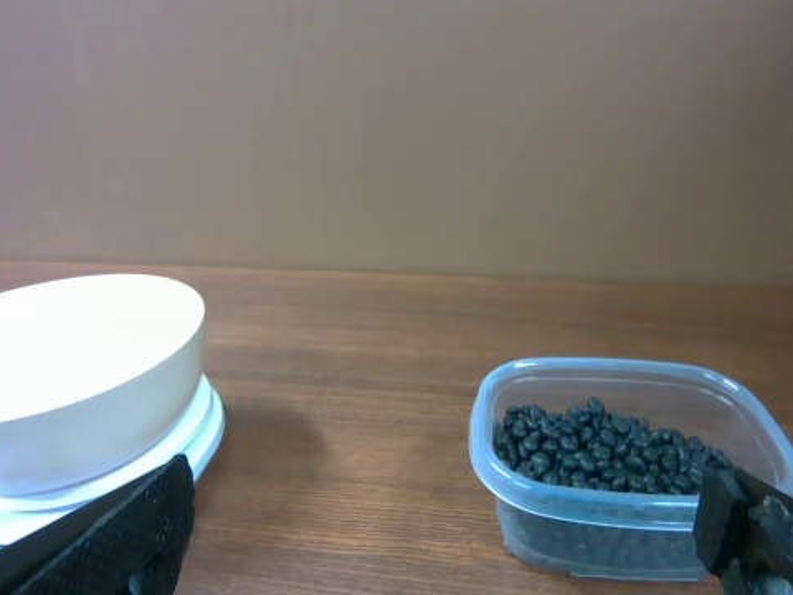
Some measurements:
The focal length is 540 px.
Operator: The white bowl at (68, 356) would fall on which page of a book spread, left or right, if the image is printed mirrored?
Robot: Right.
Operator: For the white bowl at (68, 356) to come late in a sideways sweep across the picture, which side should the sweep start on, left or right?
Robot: Right.
